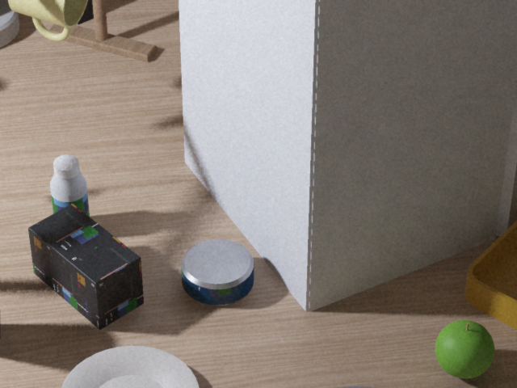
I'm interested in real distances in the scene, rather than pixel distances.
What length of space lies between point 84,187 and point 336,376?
1.260 ft

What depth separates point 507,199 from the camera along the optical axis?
181.2 cm

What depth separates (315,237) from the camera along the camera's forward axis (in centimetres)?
168.5

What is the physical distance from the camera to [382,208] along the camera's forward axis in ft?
5.62

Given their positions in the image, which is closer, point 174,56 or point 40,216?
point 40,216

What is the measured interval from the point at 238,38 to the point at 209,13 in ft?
0.23

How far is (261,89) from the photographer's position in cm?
166.9

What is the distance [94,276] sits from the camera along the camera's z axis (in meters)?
1.70

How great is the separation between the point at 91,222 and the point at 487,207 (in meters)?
0.47

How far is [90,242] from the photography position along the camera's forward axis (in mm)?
1738

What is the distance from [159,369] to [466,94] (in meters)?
0.45

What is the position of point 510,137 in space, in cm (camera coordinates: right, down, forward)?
(29.1, -6.6, 175.4)

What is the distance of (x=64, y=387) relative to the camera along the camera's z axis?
5.400ft

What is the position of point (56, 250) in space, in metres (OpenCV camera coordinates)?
(-0.229, 0.064, 1.728)

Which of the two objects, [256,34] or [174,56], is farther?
[174,56]

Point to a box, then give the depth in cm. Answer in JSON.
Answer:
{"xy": [86, 266], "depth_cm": 170.7}

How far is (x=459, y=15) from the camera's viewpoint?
5.220ft

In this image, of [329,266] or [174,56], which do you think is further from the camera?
[174,56]

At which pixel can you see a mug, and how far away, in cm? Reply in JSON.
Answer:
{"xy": [52, 14], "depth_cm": 187.1}
